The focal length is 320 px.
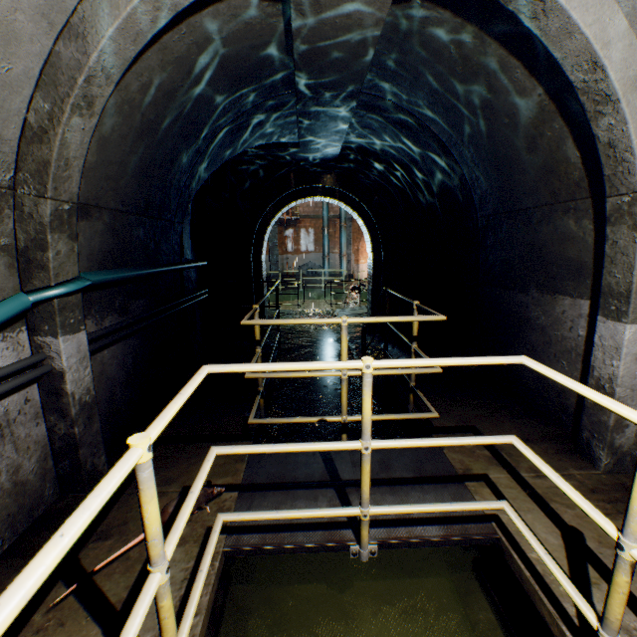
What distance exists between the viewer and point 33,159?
6.50 ft

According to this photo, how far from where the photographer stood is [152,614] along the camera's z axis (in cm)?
166

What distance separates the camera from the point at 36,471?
2.28 metres

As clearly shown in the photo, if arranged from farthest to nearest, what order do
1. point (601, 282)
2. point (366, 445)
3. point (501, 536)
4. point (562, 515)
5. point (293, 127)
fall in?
1. point (293, 127)
2. point (601, 282)
3. point (562, 515)
4. point (501, 536)
5. point (366, 445)

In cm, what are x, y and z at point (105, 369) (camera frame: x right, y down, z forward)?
(-206, 49, 307)

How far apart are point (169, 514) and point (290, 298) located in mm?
18845

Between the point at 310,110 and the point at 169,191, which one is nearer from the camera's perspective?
the point at 169,191

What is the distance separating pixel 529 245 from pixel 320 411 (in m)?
3.99

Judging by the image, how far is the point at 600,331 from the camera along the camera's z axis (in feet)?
8.52

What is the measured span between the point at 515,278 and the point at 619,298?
159cm

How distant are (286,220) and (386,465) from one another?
72.6ft

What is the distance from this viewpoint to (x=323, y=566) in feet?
9.55

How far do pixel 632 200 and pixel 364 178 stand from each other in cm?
655

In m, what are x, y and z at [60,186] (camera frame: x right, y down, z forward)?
(-1.70, -0.87, 2.10)

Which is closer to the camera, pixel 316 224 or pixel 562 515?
pixel 562 515

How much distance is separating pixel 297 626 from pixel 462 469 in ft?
5.85

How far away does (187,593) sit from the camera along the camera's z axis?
1.76 metres

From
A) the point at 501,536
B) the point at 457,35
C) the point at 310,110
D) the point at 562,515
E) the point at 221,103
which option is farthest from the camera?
the point at 310,110

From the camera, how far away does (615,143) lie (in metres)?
2.20

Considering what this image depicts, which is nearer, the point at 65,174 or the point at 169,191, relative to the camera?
the point at 65,174

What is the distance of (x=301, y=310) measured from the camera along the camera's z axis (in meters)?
21.4

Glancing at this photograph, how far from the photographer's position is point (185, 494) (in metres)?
2.21

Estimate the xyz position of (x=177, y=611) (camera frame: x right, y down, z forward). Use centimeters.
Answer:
(-74, 154, 168)
